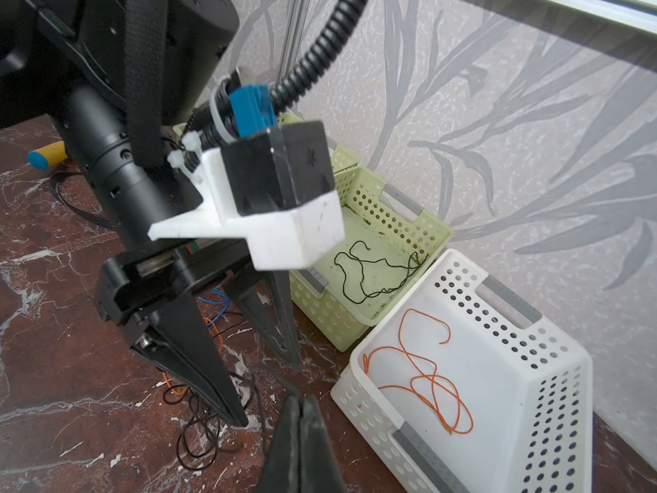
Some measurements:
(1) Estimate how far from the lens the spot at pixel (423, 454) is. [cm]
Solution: 22.9 cm
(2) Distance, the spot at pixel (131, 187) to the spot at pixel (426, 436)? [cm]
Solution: 36.8 cm
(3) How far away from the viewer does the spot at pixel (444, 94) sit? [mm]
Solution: 550 mm
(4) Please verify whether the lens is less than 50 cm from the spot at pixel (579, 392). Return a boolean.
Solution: true
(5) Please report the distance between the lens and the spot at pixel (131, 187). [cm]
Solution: 13.8 cm
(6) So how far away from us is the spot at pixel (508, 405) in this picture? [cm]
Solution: 40.1 cm
